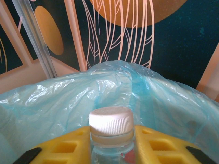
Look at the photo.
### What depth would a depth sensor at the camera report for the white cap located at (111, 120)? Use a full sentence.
The range from the camera to the white cap located at (111, 120) is 3.3 in.

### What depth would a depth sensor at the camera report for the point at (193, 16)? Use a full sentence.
The range from the camera to the point at (193, 16) is 7.2 in.

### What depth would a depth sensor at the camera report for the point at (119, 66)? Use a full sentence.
The range from the camera to the point at (119, 66) is 6.3 in.

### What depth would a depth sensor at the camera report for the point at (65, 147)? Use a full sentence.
The range from the camera to the point at (65, 147) is 2.8 in.

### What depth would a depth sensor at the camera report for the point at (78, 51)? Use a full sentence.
The range from the camera to the point at (78, 51) is 17.0 in.

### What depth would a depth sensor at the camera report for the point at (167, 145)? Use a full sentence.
The range from the camera to the point at (167, 145) is 2.7 in.

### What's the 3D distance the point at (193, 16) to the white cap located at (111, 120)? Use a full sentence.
The actual distance between the point at (193, 16) and the white cap located at (111, 120) is close to 7.5 in.

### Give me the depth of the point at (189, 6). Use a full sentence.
The distance between the lens and the point at (189, 6) is 7.2 in.

